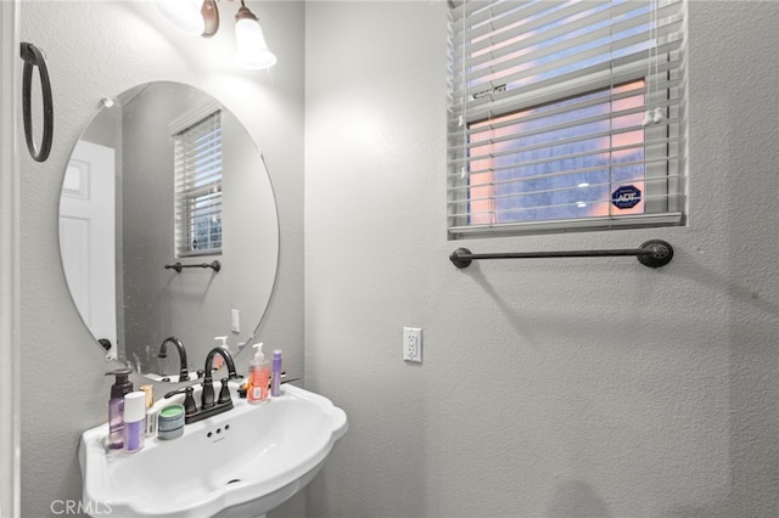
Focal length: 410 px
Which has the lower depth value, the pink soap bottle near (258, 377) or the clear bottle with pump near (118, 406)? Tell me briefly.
the clear bottle with pump
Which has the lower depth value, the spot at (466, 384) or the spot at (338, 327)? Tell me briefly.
the spot at (466, 384)
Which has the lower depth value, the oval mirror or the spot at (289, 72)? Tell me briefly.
the oval mirror
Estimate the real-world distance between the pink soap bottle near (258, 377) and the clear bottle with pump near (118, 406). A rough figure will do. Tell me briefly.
0.4 meters
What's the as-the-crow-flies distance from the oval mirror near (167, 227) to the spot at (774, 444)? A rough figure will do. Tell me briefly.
Looks like 1.6 meters.
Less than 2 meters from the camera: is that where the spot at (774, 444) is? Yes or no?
yes
